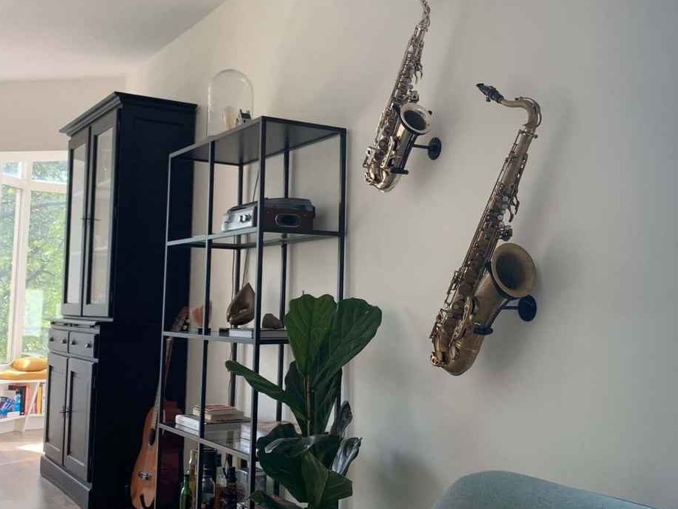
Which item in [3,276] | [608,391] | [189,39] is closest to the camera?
[608,391]

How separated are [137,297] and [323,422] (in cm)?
207

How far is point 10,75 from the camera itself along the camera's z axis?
238 inches

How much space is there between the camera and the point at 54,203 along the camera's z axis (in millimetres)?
7390

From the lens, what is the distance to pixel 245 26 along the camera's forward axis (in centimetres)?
419

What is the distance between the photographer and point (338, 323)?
271cm

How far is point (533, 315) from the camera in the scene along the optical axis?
225cm

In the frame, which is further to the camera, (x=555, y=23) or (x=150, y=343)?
(x=150, y=343)

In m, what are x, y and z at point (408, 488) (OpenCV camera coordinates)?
(0.25, 0.83, 2.76)

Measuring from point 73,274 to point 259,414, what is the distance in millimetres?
1931

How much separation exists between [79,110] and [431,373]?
440 centimetres

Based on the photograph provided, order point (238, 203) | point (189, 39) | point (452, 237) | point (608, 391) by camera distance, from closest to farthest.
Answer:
1. point (608, 391)
2. point (452, 237)
3. point (238, 203)
4. point (189, 39)

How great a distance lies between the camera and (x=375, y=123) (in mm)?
3054

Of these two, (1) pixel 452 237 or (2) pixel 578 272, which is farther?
(1) pixel 452 237

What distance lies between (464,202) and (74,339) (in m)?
2.99

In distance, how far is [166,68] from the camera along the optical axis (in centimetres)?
521

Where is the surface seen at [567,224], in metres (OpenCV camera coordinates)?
(0.65, -0.09, 2.18)

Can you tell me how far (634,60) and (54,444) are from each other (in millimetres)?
4248

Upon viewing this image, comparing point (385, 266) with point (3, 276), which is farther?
point (3, 276)

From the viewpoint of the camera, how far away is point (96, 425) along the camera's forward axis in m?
4.35

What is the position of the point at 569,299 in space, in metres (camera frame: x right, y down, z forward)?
(0.65, 0.13, 2.17)

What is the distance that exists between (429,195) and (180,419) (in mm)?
1685

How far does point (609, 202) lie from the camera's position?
2.06 m
